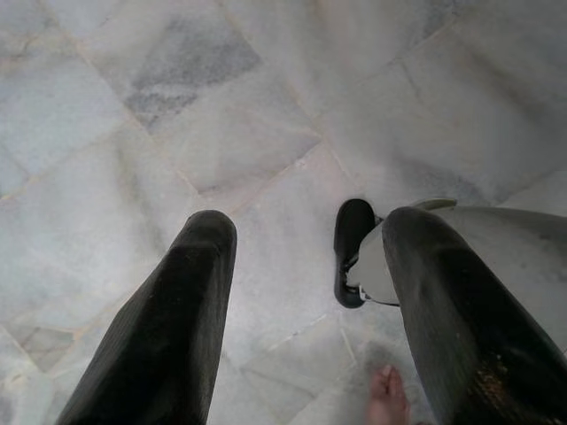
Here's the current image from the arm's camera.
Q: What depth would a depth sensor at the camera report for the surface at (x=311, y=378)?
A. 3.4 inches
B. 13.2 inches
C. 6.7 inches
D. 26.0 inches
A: D
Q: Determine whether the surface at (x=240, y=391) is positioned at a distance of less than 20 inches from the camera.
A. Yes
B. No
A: B
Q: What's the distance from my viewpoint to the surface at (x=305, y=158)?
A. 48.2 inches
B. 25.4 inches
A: B
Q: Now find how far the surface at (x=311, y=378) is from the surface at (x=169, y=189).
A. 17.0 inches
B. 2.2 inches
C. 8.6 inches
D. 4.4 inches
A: A
